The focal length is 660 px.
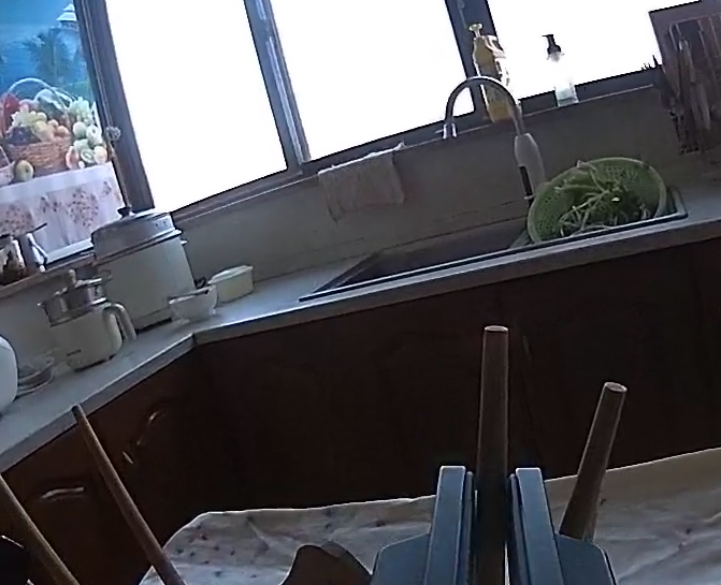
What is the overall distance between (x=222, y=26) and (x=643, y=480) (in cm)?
208.9

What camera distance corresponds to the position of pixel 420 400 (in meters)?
1.30

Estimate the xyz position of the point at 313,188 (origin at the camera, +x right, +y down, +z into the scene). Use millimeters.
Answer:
(-141, -299, 1901)

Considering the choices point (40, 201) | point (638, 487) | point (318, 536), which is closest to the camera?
point (638, 487)

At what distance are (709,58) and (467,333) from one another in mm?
802

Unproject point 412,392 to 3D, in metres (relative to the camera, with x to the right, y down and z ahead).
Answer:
(0.101, 0.199, 1.307)

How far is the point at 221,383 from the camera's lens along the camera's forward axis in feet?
4.92

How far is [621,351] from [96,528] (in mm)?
1031

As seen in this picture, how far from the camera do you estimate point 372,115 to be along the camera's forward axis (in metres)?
1.99

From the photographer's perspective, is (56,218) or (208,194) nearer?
(56,218)

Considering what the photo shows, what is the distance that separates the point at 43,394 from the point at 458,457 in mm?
909

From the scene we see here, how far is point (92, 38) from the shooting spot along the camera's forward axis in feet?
7.35

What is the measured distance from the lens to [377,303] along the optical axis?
127.9 centimetres

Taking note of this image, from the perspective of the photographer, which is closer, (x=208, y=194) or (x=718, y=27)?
(x=718, y=27)

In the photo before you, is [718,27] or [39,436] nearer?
[39,436]

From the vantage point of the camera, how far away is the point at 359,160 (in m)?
1.81

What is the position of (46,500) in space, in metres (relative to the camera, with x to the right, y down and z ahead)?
(-0.573, 0.356, 1.046)

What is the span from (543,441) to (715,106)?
2.664 ft

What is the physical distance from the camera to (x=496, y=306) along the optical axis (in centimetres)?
118.9

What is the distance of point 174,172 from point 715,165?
5.875 ft

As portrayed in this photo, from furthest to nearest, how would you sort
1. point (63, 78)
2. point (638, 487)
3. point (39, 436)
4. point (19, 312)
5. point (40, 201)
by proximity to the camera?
point (63, 78) > point (40, 201) > point (19, 312) > point (39, 436) > point (638, 487)

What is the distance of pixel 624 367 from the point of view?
1122 mm

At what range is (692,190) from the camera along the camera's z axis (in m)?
1.27
